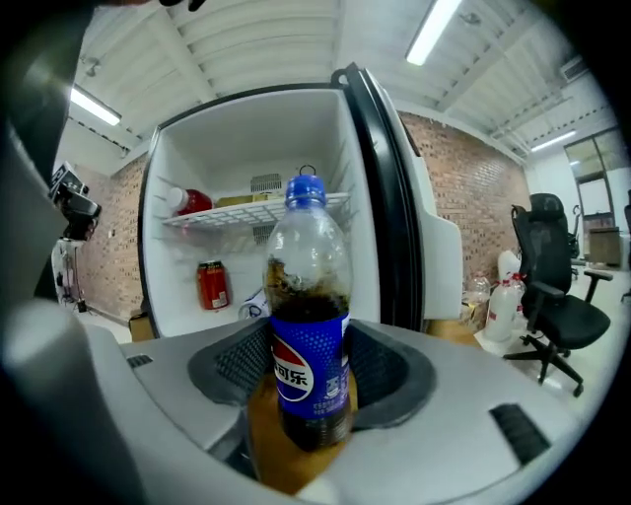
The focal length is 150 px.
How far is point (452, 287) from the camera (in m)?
0.155
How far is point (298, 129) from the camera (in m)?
0.294
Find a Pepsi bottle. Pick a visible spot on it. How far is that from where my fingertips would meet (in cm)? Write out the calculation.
Where the fingertips would meet: at (306, 319), depth: about 10.7 cm
Pepsi bottle: at (308, 324), depth: about 7.5 cm
Forward = object depth - fingertip depth = 7.5 - 10.7 = -3.2 cm
Right of the fingertips: about 0.3 cm
Down from the fingertips: about -1.2 cm
Straight-line distance = sqrt(forward^2 + right^2 + down^2) = sqrt((-3.2)^2 + 0.3^2 + (-1.2)^2) = 3.4 cm
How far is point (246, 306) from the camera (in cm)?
23.3
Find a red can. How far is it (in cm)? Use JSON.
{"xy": [211, 285], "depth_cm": 30.4}
